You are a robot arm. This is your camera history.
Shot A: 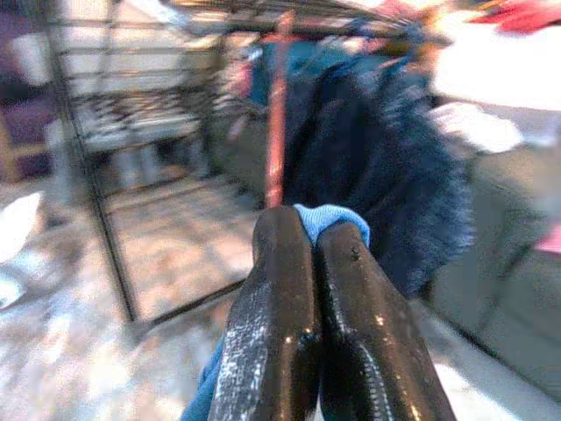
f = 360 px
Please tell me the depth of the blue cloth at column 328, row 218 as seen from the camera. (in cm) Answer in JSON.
{"result_cm": 8.8}
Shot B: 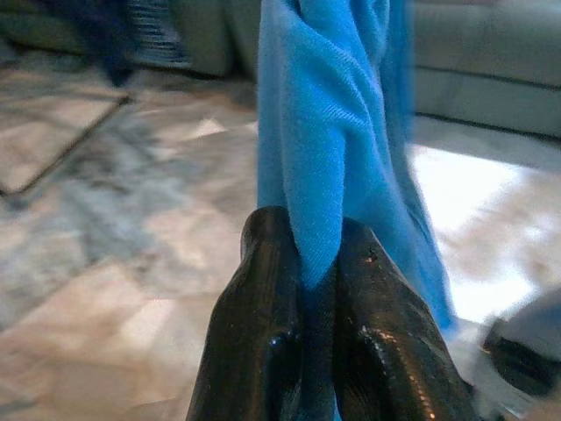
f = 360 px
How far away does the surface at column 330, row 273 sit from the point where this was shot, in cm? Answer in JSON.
{"result_cm": 7.1}
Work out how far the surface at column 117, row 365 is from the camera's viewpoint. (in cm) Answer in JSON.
{"result_cm": 81.6}
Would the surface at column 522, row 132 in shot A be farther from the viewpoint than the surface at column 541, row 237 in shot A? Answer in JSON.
{"result": true}
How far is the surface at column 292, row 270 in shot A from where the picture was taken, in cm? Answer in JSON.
{"result_cm": 6.6}
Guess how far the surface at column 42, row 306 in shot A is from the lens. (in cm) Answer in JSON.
{"result_cm": 100.9}
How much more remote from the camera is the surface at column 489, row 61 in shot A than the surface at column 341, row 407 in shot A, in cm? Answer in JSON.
{"result_cm": 86.5}
